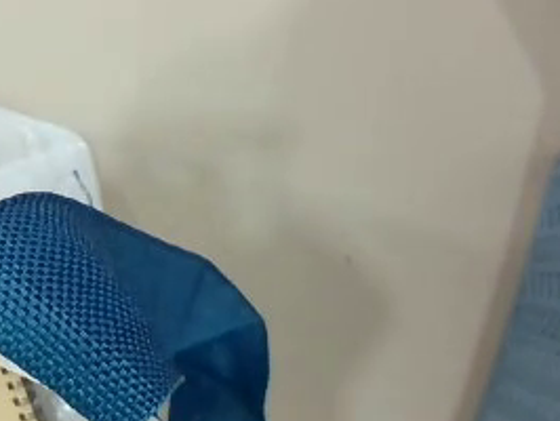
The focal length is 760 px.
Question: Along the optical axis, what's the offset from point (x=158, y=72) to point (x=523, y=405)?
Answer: -60 millimetres

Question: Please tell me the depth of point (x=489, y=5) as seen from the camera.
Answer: 385 millimetres

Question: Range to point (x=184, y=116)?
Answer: 370 millimetres

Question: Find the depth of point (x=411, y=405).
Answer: 365 millimetres

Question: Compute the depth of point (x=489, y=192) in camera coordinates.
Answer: 378 millimetres

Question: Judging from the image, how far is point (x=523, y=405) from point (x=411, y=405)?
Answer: 69 millimetres

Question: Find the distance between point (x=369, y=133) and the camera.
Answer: 379 millimetres

